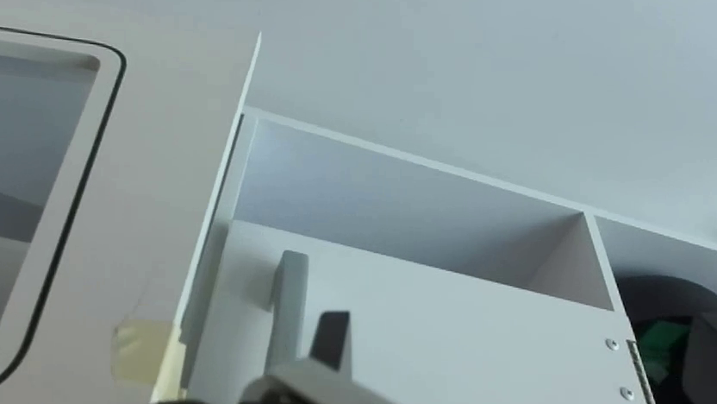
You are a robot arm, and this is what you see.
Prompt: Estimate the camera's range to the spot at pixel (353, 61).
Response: The camera is 45.5 cm from the spot at pixel (353, 61).

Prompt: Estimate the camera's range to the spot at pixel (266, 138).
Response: The camera is 41.4 cm from the spot at pixel (266, 138).

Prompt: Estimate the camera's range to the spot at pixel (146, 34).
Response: The camera is 34.7 cm from the spot at pixel (146, 34).

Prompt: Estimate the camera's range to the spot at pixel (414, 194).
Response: The camera is 43.7 cm from the spot at pixel (414, 194).

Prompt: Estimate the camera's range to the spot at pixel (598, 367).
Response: The camera is 32.9 cm from the spot at pixel (598, 367).

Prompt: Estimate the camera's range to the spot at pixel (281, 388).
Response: The camera is 11.2 cm from the spot at pixel (281, 388).

